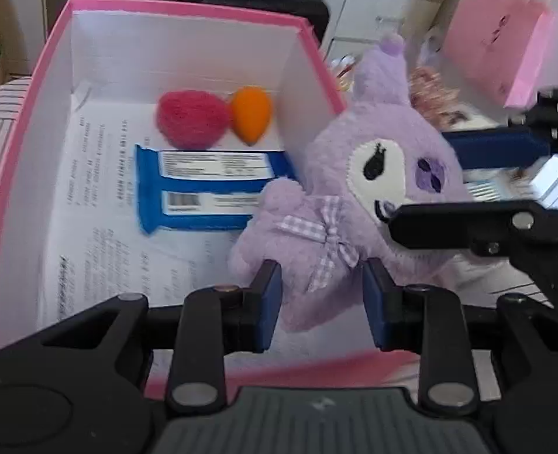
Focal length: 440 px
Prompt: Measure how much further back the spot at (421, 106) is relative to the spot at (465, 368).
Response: Around 32.4 cm

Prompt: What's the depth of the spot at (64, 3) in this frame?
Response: Around 108.5 cm

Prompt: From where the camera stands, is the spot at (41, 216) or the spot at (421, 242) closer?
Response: The spot at (421, 242)

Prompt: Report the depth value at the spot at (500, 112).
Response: Around 102.0 cm

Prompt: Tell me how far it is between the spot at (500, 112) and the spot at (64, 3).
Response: Around 130.8 cm

